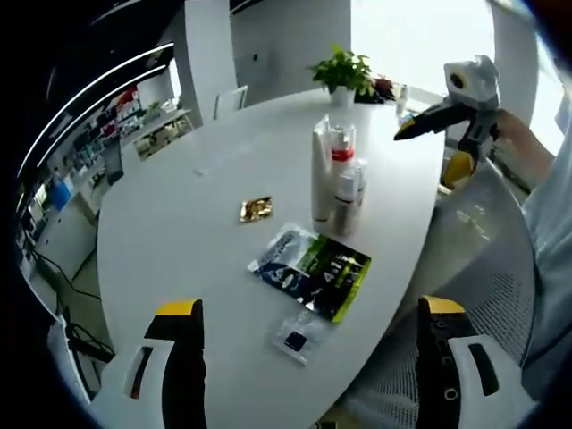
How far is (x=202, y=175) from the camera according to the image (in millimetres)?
484

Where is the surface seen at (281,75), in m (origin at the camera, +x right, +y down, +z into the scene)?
(-0.341, -2.164, 2.219)

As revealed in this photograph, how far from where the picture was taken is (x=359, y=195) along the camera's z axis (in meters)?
0.28

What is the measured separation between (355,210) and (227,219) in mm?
243

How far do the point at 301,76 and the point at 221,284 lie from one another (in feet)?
9.32

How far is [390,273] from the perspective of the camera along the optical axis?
25.8 centimetres

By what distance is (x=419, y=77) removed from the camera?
4.558ft

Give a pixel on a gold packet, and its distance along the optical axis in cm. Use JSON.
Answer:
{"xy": [256, 209], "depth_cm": 36.9}

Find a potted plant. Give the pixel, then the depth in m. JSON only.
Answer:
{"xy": [341, 71], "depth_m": 0.764}

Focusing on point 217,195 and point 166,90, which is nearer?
point 217,195

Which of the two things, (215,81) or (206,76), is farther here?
(215,81)

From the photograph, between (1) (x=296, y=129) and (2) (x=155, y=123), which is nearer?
(1) (x=296, y=129)

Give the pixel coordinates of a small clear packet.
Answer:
(297, 337)

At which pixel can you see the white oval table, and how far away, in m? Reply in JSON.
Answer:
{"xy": [205, 259], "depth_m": 0.294}

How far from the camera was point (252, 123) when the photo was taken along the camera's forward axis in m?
0.77

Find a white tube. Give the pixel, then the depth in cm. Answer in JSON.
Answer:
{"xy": [322, 174], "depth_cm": 23.1}

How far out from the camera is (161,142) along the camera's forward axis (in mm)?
2815

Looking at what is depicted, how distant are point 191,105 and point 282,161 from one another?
2.62 m

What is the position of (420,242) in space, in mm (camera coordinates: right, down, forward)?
(205, 40, 290)

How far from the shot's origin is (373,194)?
382 mm

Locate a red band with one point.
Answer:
(341,154)

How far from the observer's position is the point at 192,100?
1903 millimetres

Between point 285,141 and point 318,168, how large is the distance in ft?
1.39
